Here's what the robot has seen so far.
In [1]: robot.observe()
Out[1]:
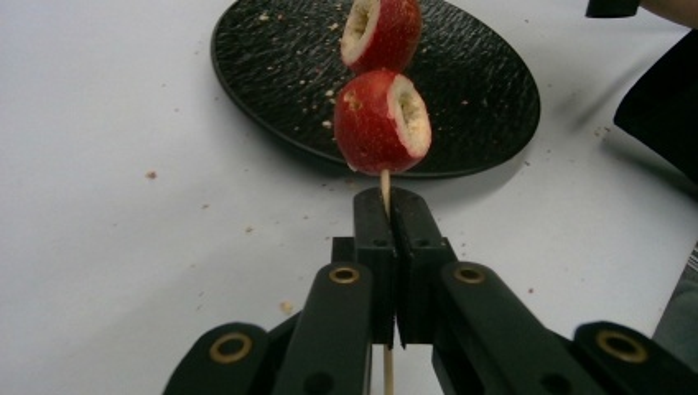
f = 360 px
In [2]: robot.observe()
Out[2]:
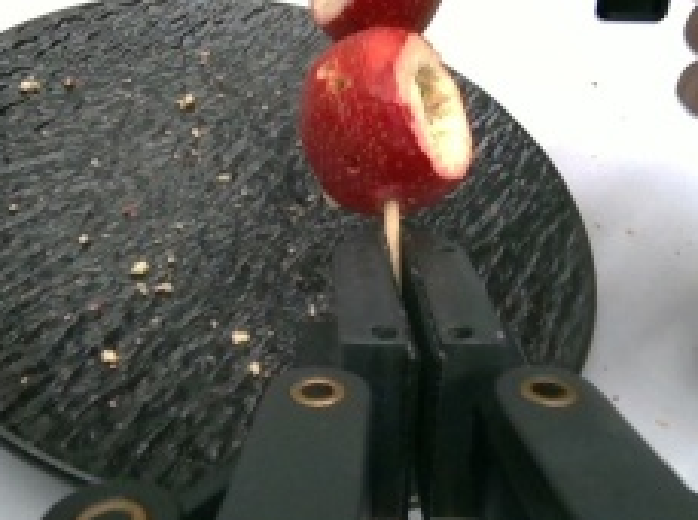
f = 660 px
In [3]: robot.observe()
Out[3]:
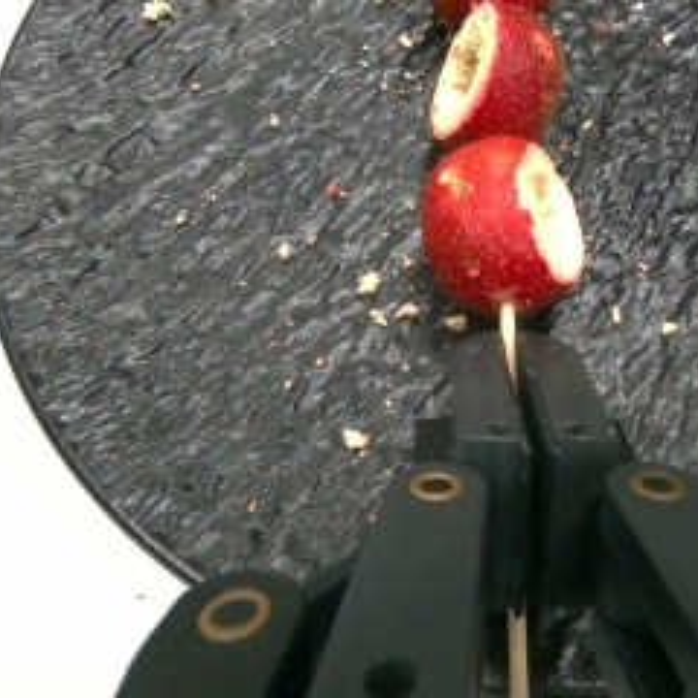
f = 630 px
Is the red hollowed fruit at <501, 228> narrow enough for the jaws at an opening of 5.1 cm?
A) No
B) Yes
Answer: B
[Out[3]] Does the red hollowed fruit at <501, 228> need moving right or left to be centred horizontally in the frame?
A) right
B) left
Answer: B
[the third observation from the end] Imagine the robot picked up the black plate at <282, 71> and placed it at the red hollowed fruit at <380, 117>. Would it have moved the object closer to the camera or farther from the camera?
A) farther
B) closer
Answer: B
